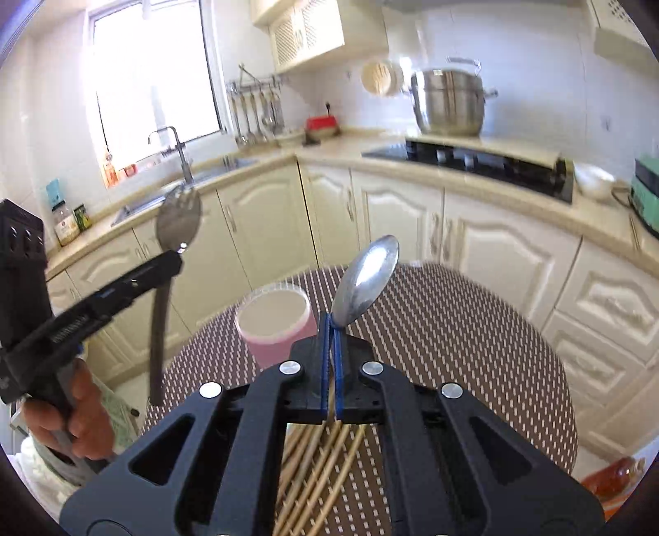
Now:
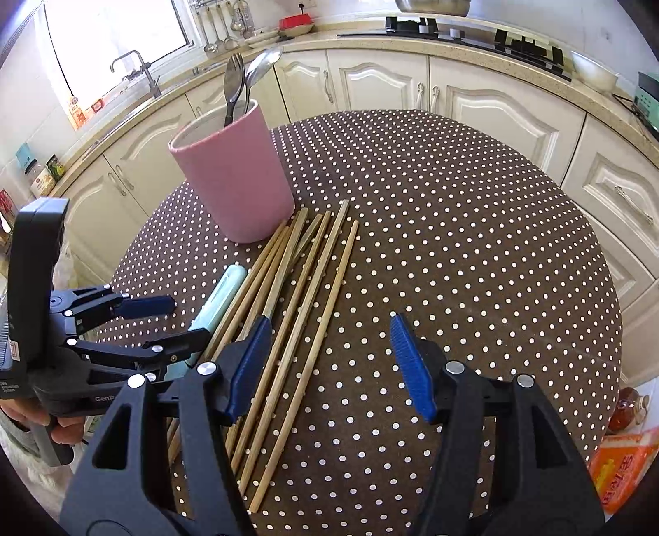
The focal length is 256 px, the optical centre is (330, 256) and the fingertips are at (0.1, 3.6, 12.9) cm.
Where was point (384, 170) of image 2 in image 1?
[395, 337]
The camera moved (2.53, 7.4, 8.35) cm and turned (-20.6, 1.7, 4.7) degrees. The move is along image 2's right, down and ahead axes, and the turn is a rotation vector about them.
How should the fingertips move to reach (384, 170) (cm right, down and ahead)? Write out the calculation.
Same point in image 1: (395, 337)
Lens distortion: too large to triangulate
Depth: about 25.4 cm
Right of the camera: about 5.6 cm
Down from the camera: about -9.0 cm
Offset = (right, down, depth) - fingertips = (5.6, -9.0, 25.4) - (0.1, 3.6, 12.9) = (5.5, -12.6, 12.5) cm
Between the fingers? no
